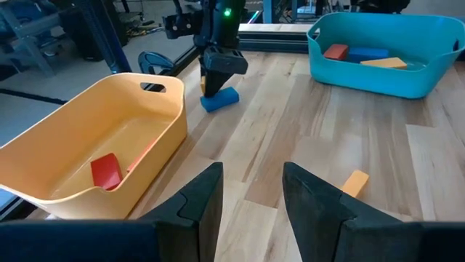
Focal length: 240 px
[request] If the gripper slid straight sideways into the red block seen at [107, 175], which side of the red block seen at [107, 175], as the camera sees it, would not take the hit, right or left?
(a) left
(b) right
[reply] a
[request] Suppose the frame gets spun around a half turn. Would the small orange block seen at [357, 180] then be to the left or right of the red block seen at [107, 175]?
(a) left
(b) right
[reply] a
[request] Suppose the image is mirrored so that its top and bottom trade places. Is the small orange block seen at [357, 180] then on the left or right side?
(a) right
(b) left
[reply] a
